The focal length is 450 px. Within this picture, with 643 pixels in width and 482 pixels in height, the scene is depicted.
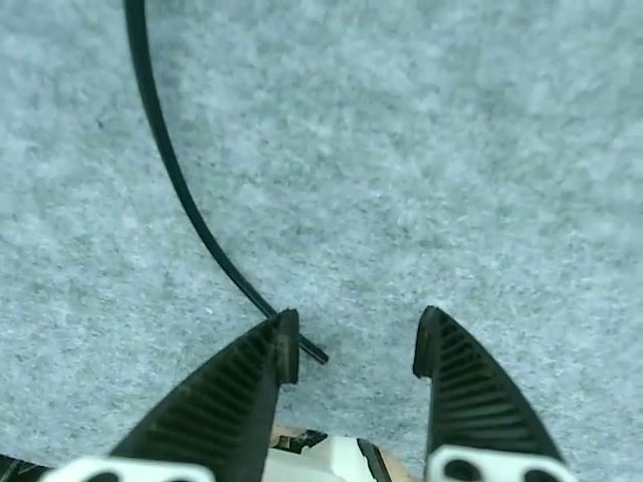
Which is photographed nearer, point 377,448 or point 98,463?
point 98,463

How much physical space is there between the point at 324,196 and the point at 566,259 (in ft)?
0.243

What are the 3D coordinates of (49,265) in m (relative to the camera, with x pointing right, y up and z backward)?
(-0.091, -0.008, -0.145)

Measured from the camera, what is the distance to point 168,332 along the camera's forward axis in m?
0.157

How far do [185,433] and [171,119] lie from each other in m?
0.077

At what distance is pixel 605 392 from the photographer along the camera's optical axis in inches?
6.33

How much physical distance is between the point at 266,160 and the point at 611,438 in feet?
0.541

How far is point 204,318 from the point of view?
0.502 ft

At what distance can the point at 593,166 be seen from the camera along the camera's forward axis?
0.119 metres

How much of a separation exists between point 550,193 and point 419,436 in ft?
0.348

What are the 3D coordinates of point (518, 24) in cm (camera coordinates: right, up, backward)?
(4.2, 4.9, -10.3)

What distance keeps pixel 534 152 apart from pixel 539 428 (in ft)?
0.224

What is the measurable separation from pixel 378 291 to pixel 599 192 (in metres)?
0.068

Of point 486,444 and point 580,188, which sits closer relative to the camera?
point 486,444

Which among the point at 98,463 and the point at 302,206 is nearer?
the point at 98,463

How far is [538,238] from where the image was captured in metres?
0.131

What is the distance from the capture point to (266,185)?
126 mm

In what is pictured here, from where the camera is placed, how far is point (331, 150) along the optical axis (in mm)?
120

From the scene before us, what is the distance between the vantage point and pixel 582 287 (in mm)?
139

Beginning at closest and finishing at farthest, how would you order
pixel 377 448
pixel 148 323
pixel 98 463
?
pixel 98 463 < pixel 148 323 < pixel 377 448

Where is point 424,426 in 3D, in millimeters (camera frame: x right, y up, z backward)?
(34, -70, -173)

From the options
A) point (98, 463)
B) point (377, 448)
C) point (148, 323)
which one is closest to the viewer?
point (98, 463)

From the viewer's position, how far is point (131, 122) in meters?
0.119
